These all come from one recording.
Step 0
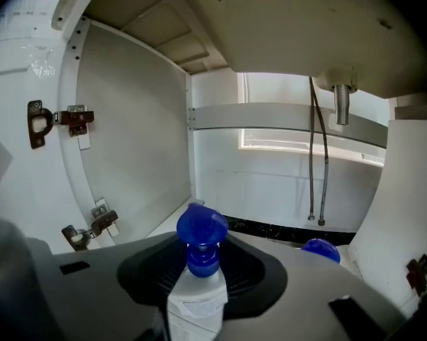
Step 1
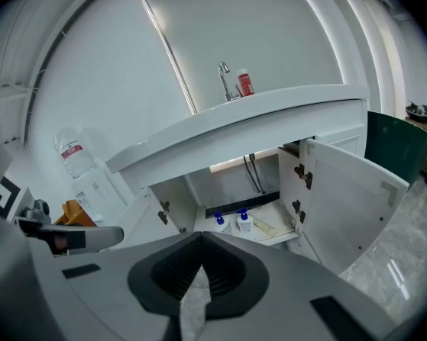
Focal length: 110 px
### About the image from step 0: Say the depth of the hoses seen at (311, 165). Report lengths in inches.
12.8in

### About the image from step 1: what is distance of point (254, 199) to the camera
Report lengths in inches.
38.2in

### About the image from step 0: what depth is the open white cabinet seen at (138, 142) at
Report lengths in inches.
9.4in

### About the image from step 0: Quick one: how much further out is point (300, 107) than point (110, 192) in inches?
5.2in

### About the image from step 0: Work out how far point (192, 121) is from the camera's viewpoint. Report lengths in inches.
17.9in

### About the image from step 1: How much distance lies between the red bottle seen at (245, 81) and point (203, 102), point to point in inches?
13.5in

